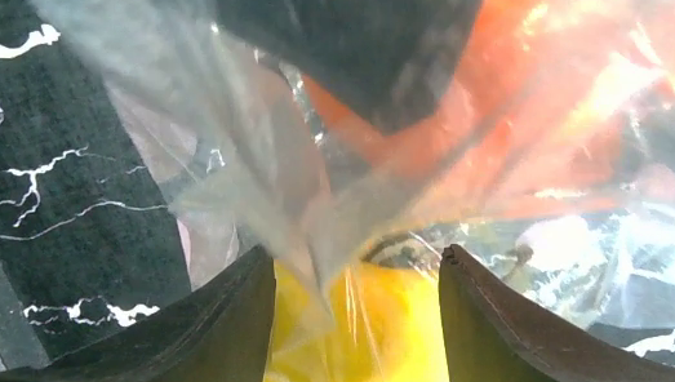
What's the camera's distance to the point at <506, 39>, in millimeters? Around 163 mm.
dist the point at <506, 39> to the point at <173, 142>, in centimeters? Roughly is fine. I'd say 11 cm.
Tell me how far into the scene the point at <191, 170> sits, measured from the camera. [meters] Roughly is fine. Approximately 0.19 m.
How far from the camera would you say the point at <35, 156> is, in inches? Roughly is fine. Around 8 in.
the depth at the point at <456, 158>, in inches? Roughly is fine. 7 in or so.
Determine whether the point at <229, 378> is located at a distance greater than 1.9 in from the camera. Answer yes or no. Yes.
